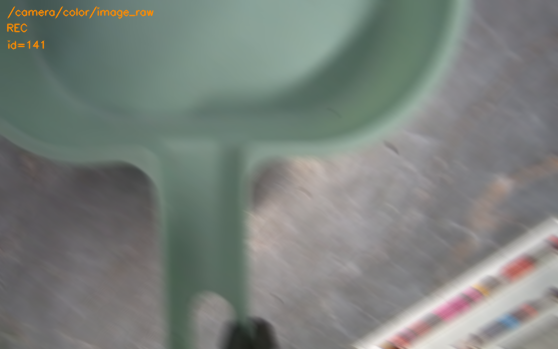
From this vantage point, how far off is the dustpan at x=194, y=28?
10.1 centimetres

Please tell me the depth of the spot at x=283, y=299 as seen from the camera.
15.2 centimetres

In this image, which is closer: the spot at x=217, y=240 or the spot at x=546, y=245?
the spot at x=217, y=240

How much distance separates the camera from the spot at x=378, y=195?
13.7 centimetres

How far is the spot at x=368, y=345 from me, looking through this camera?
17.3 centimetres

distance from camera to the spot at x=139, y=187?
12.0 centimetres

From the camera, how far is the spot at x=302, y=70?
10.9 centimetres

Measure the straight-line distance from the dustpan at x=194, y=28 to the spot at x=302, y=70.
4.1 centimetres

